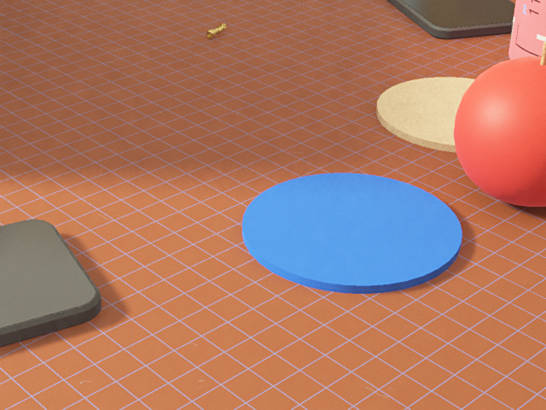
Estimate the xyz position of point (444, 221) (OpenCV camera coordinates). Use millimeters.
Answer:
(77, 7, 455)

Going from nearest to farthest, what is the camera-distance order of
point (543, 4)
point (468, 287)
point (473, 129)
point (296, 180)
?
point (468, 287) → point (473, 129) → point (296, 180) → point (543, 4)

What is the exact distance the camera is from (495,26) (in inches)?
26.49

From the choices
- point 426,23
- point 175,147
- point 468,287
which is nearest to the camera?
point 468,287

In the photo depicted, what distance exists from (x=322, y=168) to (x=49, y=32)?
0.254 meters

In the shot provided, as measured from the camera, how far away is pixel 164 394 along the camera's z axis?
35.6 cm

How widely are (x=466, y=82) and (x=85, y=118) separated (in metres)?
0.221

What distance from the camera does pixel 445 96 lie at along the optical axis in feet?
1.892

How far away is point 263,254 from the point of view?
0.429 metres

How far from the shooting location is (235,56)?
63.6 centimetres

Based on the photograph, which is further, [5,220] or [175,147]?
[175,147]

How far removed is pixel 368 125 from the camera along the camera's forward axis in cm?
55.1

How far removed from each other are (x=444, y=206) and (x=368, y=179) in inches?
1.62

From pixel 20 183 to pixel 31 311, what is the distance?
0.393ft

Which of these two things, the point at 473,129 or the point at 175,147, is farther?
the point at 175,147

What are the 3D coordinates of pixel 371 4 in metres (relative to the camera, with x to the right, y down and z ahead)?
(0.071, -0.143, 0.728)

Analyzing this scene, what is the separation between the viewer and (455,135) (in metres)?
0.469

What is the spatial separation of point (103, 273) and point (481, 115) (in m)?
0.178

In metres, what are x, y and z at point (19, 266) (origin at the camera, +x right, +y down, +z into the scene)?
(-0.102, 0.025, 0.410)

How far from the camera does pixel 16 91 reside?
58.3 centimetres

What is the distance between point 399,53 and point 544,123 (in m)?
0.222

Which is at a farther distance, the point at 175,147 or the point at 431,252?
the point at 175,147

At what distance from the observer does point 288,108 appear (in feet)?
1.868
